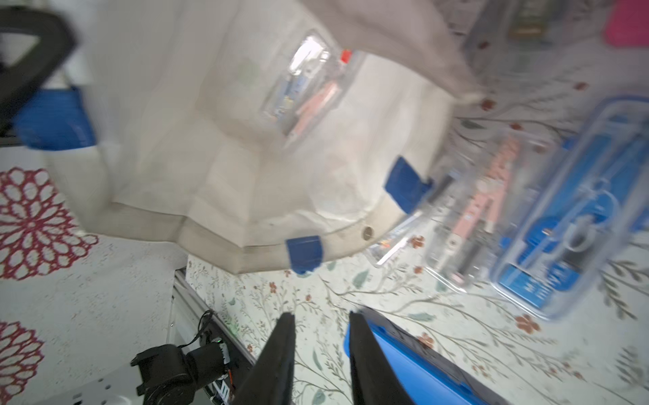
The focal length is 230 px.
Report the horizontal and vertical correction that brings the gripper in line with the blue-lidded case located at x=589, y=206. 19.4 cm to the right, 1.0 cm up
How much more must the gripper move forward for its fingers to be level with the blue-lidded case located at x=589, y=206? approx. 8.5 cm
